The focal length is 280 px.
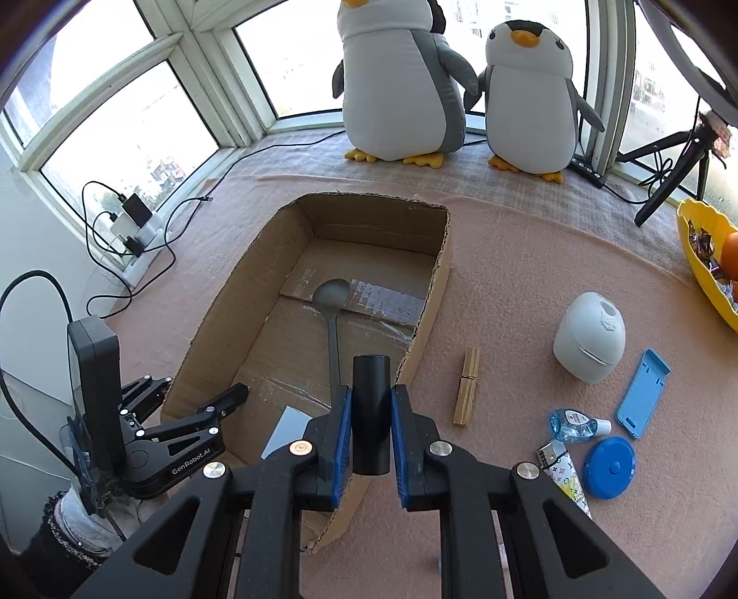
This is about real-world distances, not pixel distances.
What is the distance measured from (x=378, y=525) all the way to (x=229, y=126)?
765 millimetres

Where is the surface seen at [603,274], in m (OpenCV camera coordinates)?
(0.234, -0.046, 0.213)

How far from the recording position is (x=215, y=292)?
321 millimetres

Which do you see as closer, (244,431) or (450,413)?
(450,413)

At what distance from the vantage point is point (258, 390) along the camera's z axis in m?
0.24

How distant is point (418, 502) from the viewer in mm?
65

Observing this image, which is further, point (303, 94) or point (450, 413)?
point (303, 94)

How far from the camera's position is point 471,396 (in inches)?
7.47

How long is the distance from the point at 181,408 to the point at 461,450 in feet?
0.76

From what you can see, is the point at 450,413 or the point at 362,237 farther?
the point at 362,237

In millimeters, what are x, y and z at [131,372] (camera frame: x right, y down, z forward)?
(-349, 77, 303)

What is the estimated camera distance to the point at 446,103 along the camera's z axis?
0.27m

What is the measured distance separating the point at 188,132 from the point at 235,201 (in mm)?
298

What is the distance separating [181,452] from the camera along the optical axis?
0.457ft

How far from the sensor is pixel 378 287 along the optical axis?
0.26 metres

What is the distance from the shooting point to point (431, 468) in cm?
7.4

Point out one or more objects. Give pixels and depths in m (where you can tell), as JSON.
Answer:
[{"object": "small clear bottle", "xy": [577, 424]}, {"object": "blue round disc", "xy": [609, 468]}, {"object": "white egg-shaped container", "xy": [591, 337], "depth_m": 0.144}, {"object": "wooden clothespin", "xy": [466, 392], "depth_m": 0.191}, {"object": "black cylinder", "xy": [371, 415], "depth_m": 0.113}, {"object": "patterned lighter", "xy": [561, 466], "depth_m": 0.149}]

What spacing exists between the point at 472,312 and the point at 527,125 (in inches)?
9.51
